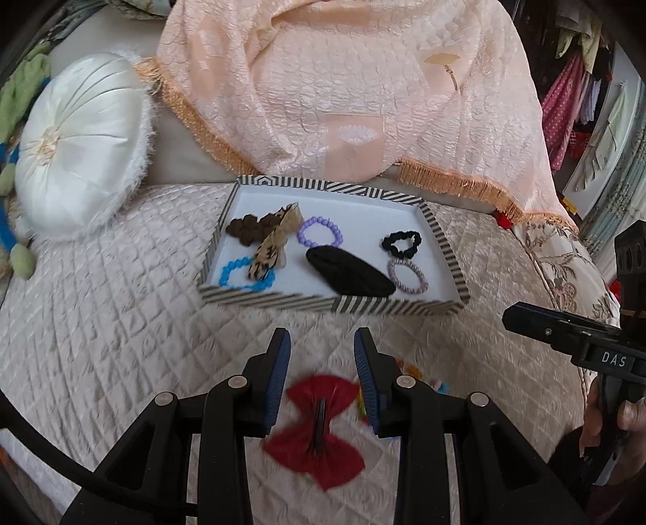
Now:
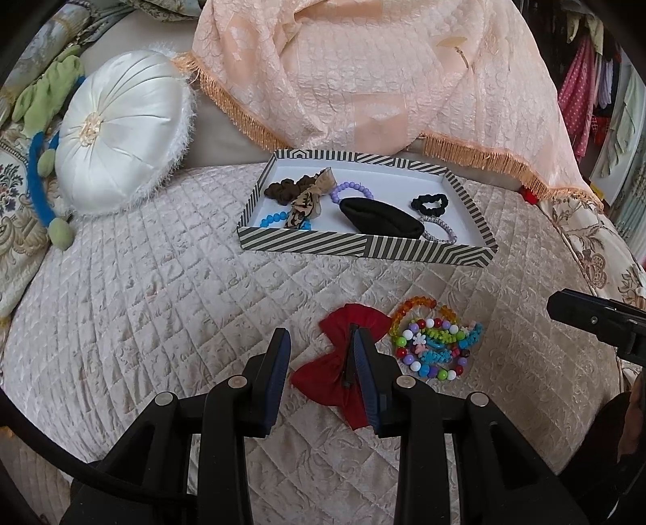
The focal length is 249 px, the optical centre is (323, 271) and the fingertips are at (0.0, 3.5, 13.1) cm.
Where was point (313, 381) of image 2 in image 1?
[284, 450]
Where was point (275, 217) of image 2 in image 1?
[237, 264]
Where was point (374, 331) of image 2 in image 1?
[341, 400]
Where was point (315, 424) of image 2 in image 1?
[290, 486]
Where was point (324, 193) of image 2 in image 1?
[290, 234]
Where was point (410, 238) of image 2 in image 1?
[380, 297]
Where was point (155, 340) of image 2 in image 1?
[128, 402]
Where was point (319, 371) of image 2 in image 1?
[290, 442]
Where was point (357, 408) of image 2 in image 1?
[327, 472]
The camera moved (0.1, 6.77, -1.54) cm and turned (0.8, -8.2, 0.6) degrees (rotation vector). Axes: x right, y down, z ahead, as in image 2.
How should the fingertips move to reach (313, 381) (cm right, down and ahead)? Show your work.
In image 1: (284, 450)
Lens distortion: too large to triangulate
Depth by eye ≈ 17.9 cm
Right of the camera ≈ -0.8 cm
Down from the camera ≈ 8.5 cm
Offset = (right, down, depth) - fingertips = (-0.8, 8.5, 17.9) - (0.0, 3.5, 13.1) = (-0.8, 5.0, 4.8) cm
Between the fingers? no
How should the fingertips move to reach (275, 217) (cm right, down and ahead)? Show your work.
In image 1: (237, 264)
Lens distortion: small
Without the rotation = (237, 264) rotated by (-0.8, 8.2, -0.6) degrees = (275, 268)
Shift in y = 268 - 217 = 51 px
Pixels from centre = 268 - 271 = -3 px
Depth = (focal length * move down - pixels from centre * move ahead) / shift = (249 * 6.77 - (-3) * (-1.54)) / 51 = (1685.73 - 4.62) / 51 = 1681.11 / 51 = 33.0 cm
Right of the camera ≈ -6.6 cm
Down from the camera ≈ -7.3 cm
Offset = (right, down, depth) - fingertips = (-6.6, -7.3, 33.0) - (0.0, 3.5, 13.1) = (-6.6, -10.8, 19.9) cm
Between the fingers? no
